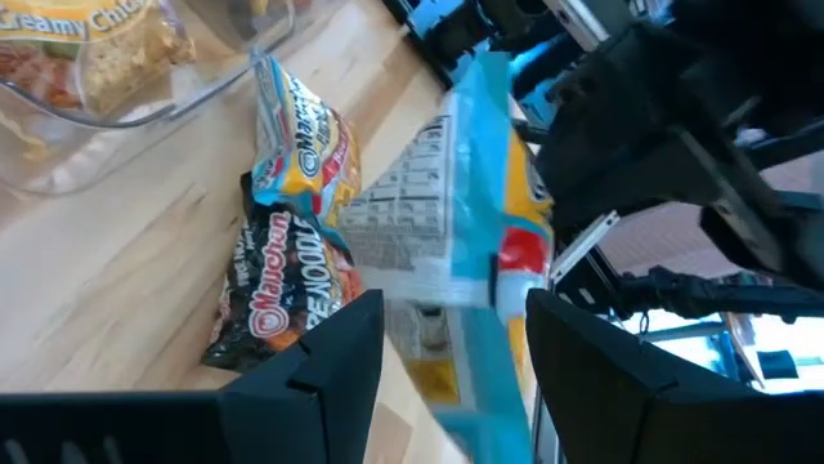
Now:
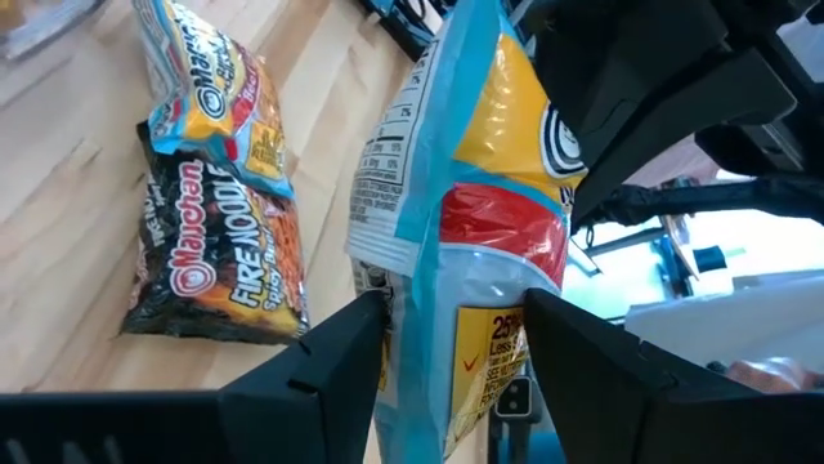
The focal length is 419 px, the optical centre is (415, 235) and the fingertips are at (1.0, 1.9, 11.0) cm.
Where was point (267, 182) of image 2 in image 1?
[341, 237]
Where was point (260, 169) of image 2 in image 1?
[337, 224]
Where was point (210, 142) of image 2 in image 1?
[300, 197]
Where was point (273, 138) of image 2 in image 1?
[352, 197]
